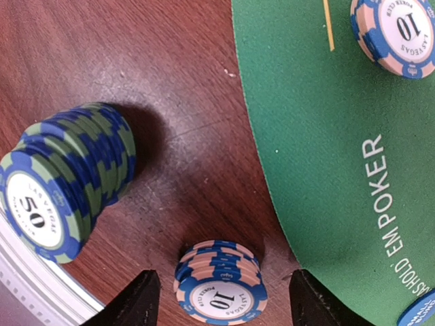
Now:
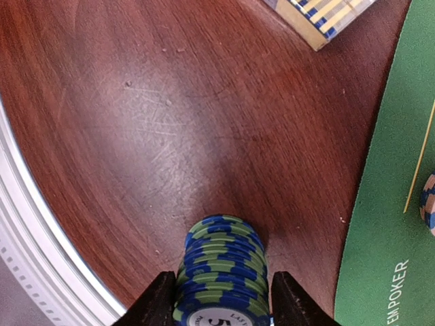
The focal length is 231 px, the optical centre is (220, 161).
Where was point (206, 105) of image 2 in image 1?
[62, 8]
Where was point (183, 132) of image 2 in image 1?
[48, 38]
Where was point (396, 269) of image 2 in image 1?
[366, 153]
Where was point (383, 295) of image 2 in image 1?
[362, 202]
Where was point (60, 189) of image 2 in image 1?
out of view
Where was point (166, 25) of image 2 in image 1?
out of view
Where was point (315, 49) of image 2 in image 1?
out of view
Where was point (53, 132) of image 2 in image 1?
out of view
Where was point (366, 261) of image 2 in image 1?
[300, 136]
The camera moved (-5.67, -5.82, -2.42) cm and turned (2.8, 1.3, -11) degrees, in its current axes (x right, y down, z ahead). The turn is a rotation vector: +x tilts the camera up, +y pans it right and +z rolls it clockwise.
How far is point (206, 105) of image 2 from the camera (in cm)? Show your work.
In image 1: (62, 8)
Lens distortion: too large to triangulate
Depth ≈ 10.2 cm
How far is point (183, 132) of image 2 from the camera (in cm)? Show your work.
In image 1: (48, 38)
Lens distortion: too large to triangulate
Depth ≈ 10.5 cm
